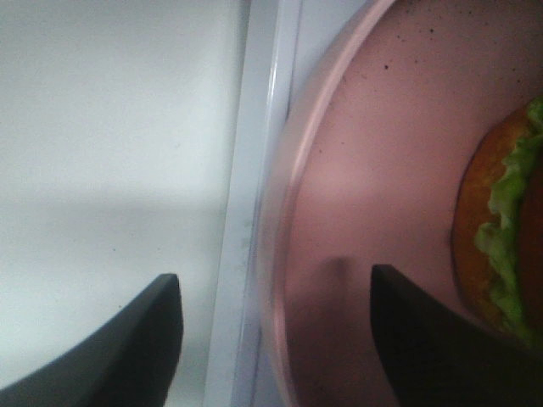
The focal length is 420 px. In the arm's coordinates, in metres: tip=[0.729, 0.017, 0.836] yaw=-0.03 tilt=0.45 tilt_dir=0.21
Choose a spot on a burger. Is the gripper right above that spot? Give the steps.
Burger: at (501, 220)
Going straight down, the gripper lands at: (277, 318)
Error right in the picture ≈ 0.077 m
Error up in the picture ≈ 0.021 m
Picture right, in the arm's axes = (cos(yaw), sin(yaw)) = (cos(-0.03), sin(-0.03)) = (1.000, -0.030)
Picture up, in the arm's axes = (-sin(yaw), cos(yaw)) = (0.030, 1.000)
Move = error right · picture right + error up · picture up = 0.077 · (1.000, -0.030) + 0.021 · (0.030, 1.000) = (0.078, 0.019) m
Goal = tip + move = (0.729, 0.017) + (0.078, 0.019) = (0.807, 0.036) m
Distance to move = √(0.078² + 0.019²) = 0.080 m
Lined up (within 0.02 m)? 0.080 ≥ 0.02, so no
